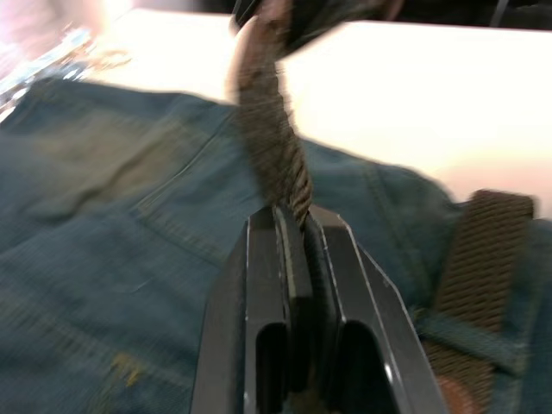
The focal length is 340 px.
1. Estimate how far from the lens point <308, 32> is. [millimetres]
111 millimetres
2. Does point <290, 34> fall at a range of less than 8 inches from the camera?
yep
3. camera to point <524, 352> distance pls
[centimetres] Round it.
14 centimetres
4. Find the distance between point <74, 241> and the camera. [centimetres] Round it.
20 centimetres
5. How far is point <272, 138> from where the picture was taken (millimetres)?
92 millimetres
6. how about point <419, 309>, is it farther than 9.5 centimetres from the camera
yep
